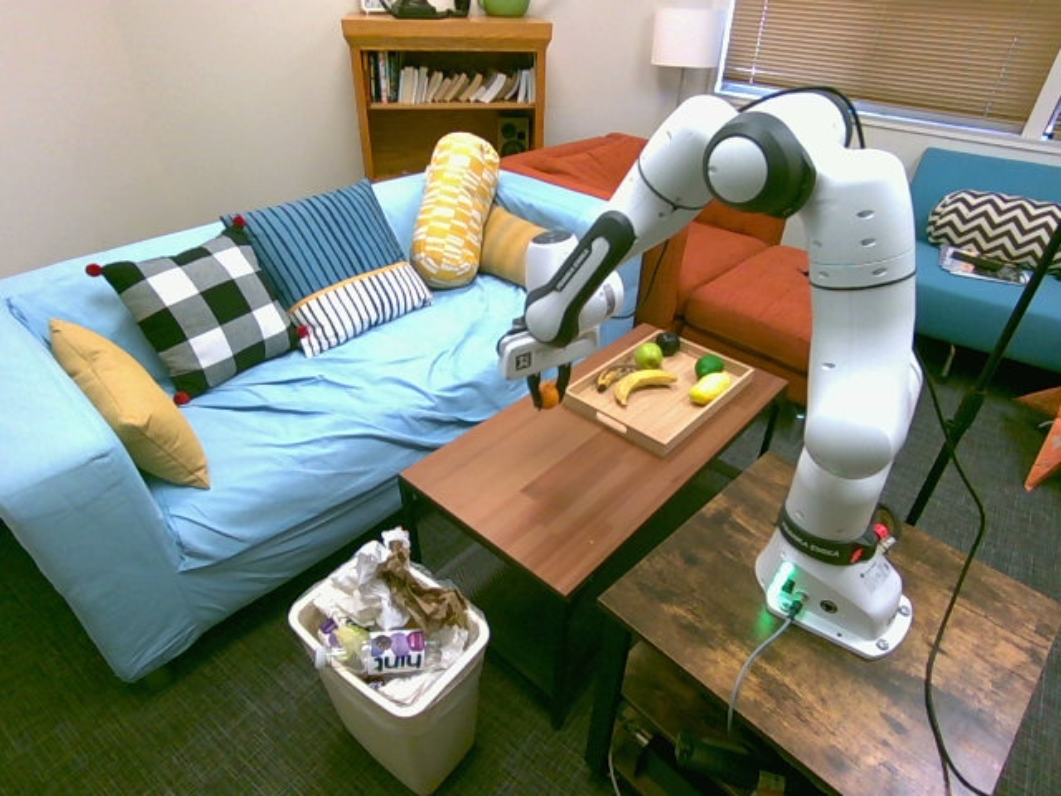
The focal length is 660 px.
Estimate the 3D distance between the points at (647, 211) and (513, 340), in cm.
36.8
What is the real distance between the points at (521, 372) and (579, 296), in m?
0.265
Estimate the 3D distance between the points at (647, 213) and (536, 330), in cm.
24.9
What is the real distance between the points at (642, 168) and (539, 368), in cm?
44.0
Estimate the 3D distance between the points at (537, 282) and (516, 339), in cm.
11.7
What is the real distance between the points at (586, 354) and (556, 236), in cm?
25.2
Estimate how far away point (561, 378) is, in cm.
125.1
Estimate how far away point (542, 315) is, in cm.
99.3
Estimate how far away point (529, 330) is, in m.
1.152
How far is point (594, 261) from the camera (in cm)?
91.6
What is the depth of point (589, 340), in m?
1.225
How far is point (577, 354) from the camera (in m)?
1.228
